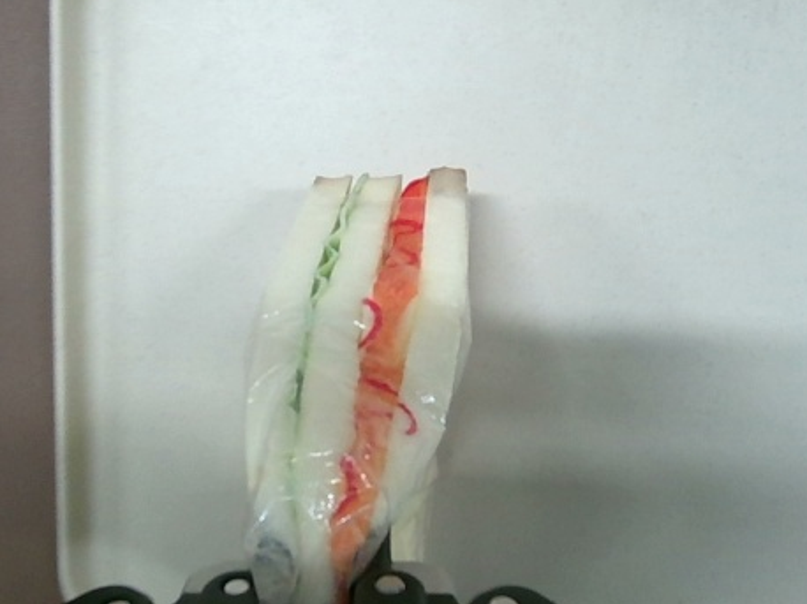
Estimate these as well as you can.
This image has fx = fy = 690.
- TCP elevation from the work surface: 9 cm
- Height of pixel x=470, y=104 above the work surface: 0 cm
